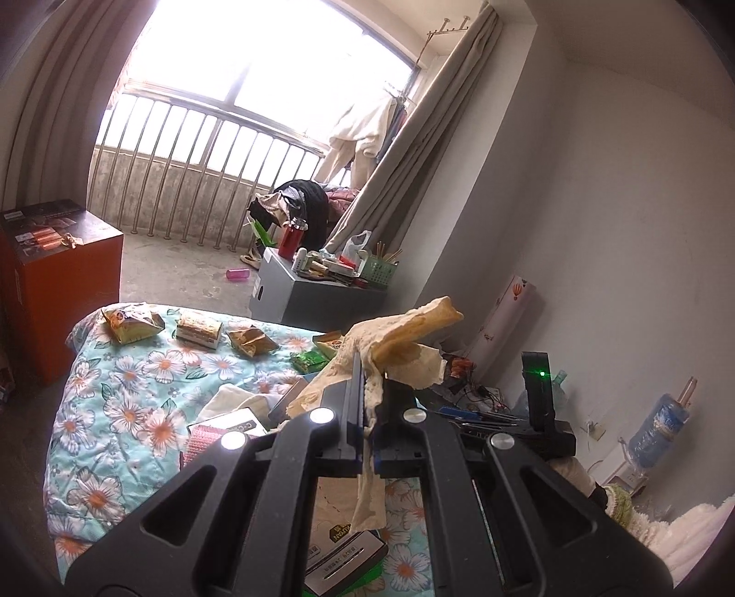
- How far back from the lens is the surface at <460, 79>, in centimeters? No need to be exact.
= 122
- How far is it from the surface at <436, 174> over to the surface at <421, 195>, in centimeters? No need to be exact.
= 16
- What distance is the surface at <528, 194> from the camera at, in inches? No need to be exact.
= 65
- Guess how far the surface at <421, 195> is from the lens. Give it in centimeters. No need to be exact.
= 155
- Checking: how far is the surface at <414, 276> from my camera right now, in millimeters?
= 1544
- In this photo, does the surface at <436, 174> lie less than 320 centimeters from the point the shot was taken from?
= yes
